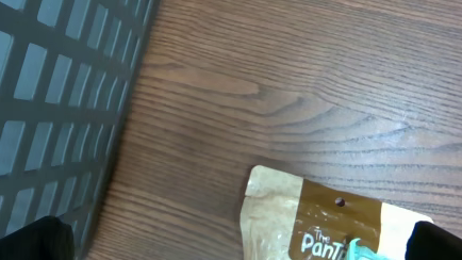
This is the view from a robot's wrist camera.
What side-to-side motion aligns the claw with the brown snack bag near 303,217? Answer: 54 mm to the right
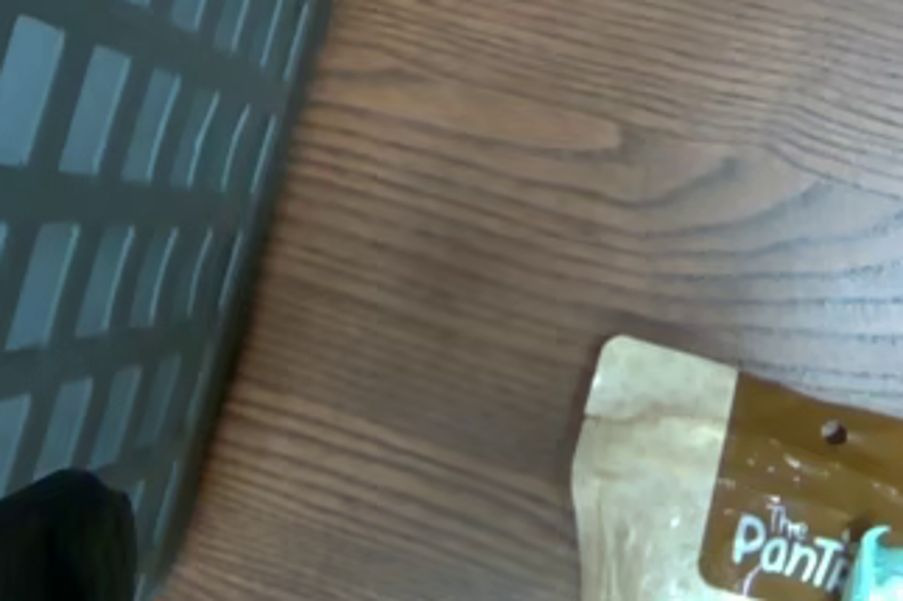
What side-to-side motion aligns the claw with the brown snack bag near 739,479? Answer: 55 mm to the right
